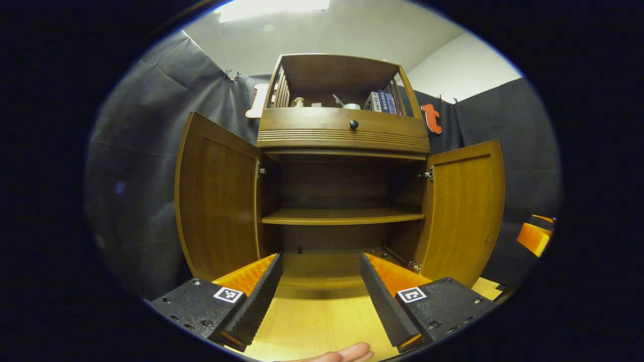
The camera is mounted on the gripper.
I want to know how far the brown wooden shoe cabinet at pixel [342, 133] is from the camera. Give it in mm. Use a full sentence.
The brown wooden shoe cabinet at pixel [342, 133] is at a depth of 423 mm.
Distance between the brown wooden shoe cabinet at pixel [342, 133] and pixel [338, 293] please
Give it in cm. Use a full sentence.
The real-world distance between the brown wooden shoe cabinet at pixel [342, 133] and pixel [338, 293] is approximately 61.5 cm.
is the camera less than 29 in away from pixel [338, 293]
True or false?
true
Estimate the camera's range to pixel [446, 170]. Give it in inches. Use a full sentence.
The distance between the lens and pixel [446, 170] is 13.8 in.
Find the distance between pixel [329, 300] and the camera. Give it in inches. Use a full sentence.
From where the picture was taken, pixel [329, 300] is about 17.0 in away.
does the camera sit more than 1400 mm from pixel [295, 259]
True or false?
false
